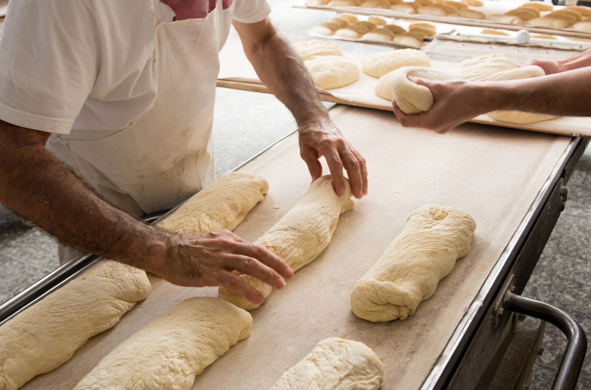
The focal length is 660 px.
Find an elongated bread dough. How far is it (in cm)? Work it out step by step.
Position in the image: (300, 233)
Endpoints: (234, 304), (347, 179)
Span in the image = sqrt((347 - 234)^2 + (304 - 179)^2) = 169 px
True span ≈ 28.7 cm
Depth = focal length * true span / span in the image = 660 * 28.7 / 169 = 112.1 cm
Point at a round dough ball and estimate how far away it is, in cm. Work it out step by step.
Position in the image: (393, 61)
Endpoints: (361, 66), (428, 57)
Span in the image = sqrt((428 - 361)^2 + (66 - 57)^2) = 68 px
True span ≈ 17.9 cm
Depth = focal length * true span / span in the image = 660 * 17.9 / 68 = 173.7 cm
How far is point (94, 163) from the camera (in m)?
1.210
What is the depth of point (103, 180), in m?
1.246
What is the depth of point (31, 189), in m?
0.946
